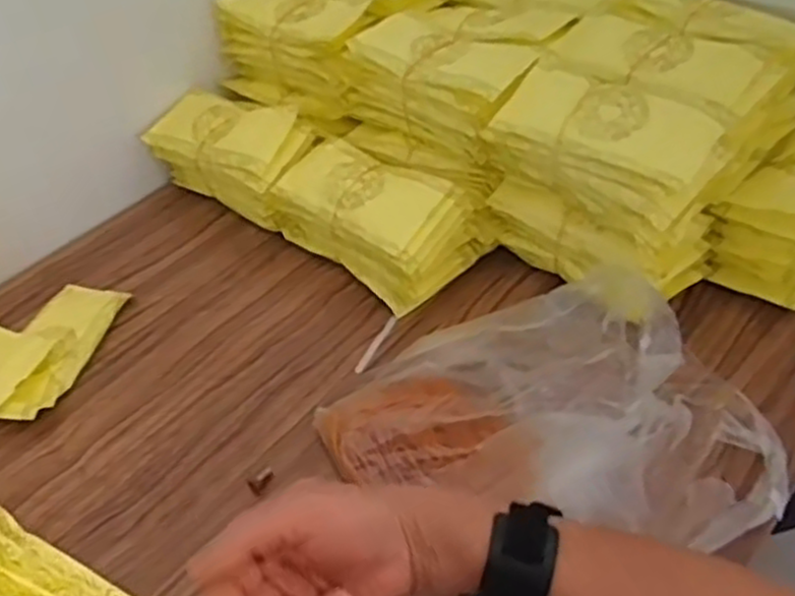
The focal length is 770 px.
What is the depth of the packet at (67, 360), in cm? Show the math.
Endpoints: (102, 289), (17, 419)
Physical size ≈ 13.9 cm
Size in the image = √((102 - 17)² + (419 - 289)²) = 155 px
Depth = focal length × physical size / size in the image = 770 × 13.9 / 155 = 69.1 cm
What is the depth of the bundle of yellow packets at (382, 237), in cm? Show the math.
Endpoints: (297, 161), (458, 275)
Physical size ≈ 18.8 cm
Size in the image = √((458 - 297)² + (275 - 161)²) = 197 px
Depth = focal length × physical size / size in the image = 770 × 18.8 / 197 = 73.5 cm
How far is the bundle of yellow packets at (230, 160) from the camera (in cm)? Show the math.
Endpoints: (143, 141), (317, 133)
Physical size ≈ 18.4 cm
Size in the image = √((317 - 143)² + (141 - 133)²) = 174 px
Depth = focal length × physical size / size in the image = 770 × 18.4 / 174 = 81.4 cm
